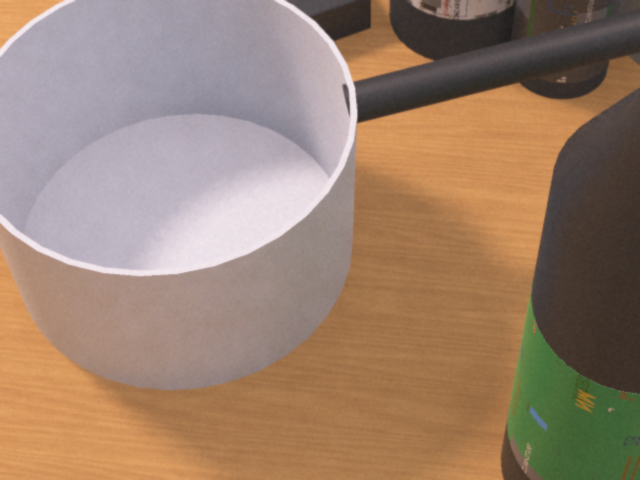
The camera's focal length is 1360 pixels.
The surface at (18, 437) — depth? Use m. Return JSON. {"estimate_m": 0.719}
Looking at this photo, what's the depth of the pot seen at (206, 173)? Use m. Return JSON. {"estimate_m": 0.813}
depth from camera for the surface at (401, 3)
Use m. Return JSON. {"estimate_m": 0.849}
